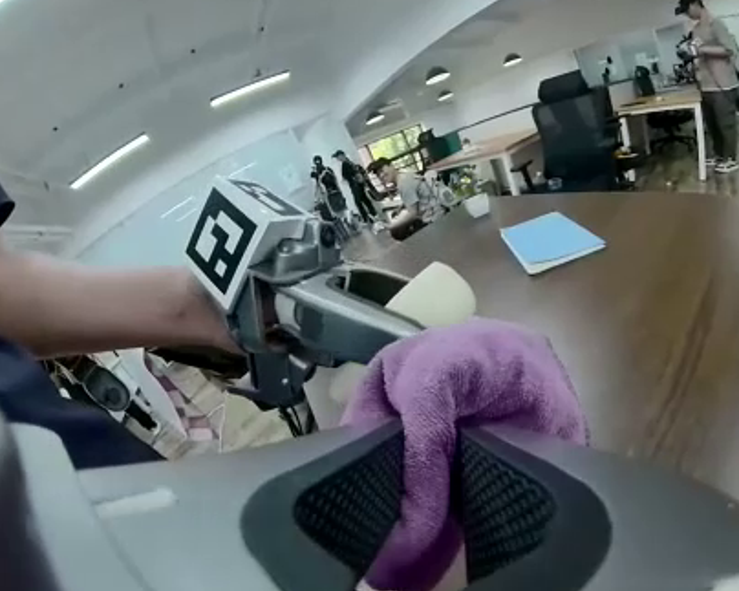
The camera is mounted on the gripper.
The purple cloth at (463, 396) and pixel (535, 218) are 65.4 cm apart.
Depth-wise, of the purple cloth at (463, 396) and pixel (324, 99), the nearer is the purple cloth at (463, 396).
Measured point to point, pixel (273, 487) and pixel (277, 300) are 12.3 cm apart.
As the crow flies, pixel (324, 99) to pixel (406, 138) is 180.3 cm.
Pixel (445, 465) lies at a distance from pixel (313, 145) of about 590.7 cm.
